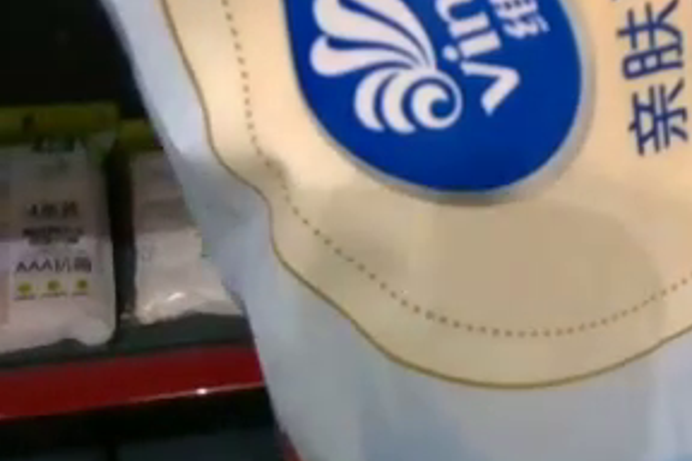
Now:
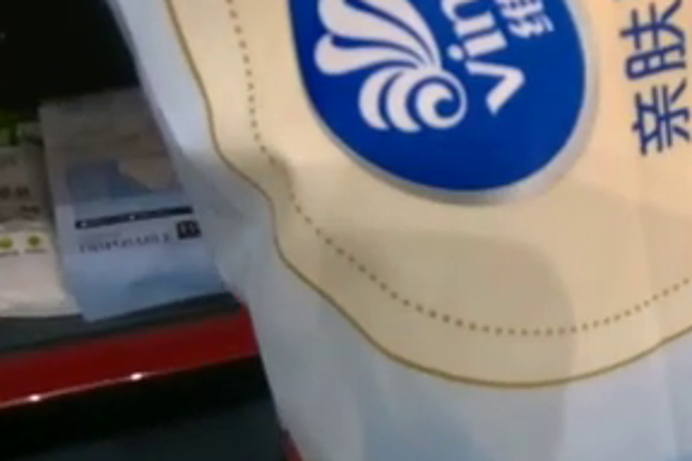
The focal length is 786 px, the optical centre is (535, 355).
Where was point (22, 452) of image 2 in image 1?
[194, 430]
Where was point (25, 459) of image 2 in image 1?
[195, 436]
